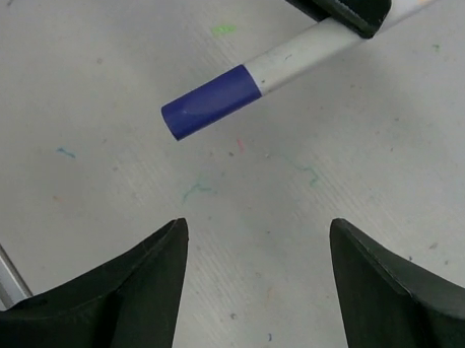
Input: Can you tell how far the dark blue cap located at (234, 90) is from the camera? Answer in a sentence.
Output: In camera coordinates, the dark blue cap located at (234, 90) has a depth of 4.8 inches.
Input: The dark blue cap located at (234, 90), length end to end? Answer in a sentence.
Output: The overall length of the dark blue cap located at (234, 90) works out to 1.2 inches.
Input: Edge to edge, how wide is the dark blue cap located at (234, 90)? Answer in a sentence.
Output: To fit around the dark blue cap located at (234, 90), the fingers should spread 0.5 inches.
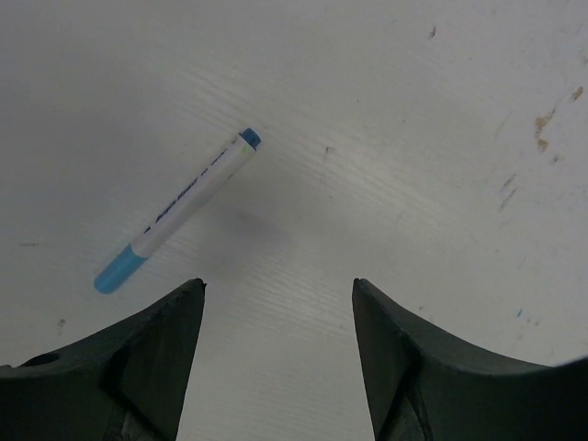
Input: Can you tell how far the long white plastic pen barrel is from the camera? Answer in a sentence.
Output: In camera coordinates, the long white plastic pen barrel has a depth of 7.8 inches.
Input: The long white plastic pen barrel, length end to end? Answer in a sentence.
Output: The overall length of the long white plastic pen barrel works out to 4.9 inches.
Input: Edge to edge, how wide is the long white plastic pen barrel? Answer in a sentence.
Output: To fit around the long white plastic pen barrel, the fingers should spread 0.5 inches.
